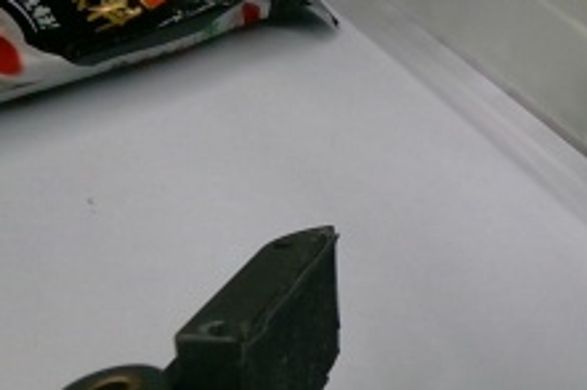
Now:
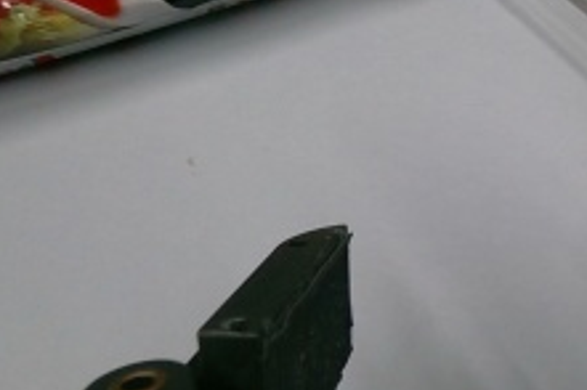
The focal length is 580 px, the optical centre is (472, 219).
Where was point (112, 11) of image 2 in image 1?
[14, 70]
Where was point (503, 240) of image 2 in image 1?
[379, 255]
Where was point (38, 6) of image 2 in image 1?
out of view
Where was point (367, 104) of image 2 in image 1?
[260, 145]
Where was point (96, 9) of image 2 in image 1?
out of view
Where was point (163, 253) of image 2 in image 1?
[61, 284]
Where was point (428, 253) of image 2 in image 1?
hidden
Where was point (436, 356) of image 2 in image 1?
hidden
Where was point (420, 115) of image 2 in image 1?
[309, 152]
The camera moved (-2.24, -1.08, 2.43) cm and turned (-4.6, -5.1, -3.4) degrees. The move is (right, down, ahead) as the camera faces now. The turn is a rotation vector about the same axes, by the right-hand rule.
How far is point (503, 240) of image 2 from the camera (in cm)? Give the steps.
Same point in image 1: (379, 255)
Lens distortion: small
Corrected for the turn = (379, 255) rotated by (4.6, 5.1, 3.4) degrees = (431, 204)
Shift in x = 431 - 503 = -72 px
Pixels from centre = 431 - 472 = -41 px
Depth = (focal length · move right - pixels from centre · move ahead) / shift = (580 · (-2.24) - (-41) · 2.43) / (-72) = (-1299.2 - (-99.63)) / (-72) = -1199.57 / (-72) = 16.7 cm
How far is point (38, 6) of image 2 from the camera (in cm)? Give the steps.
Same point in image 1: out of view, so can't triangulate
Depth ≈ 16.9 cm
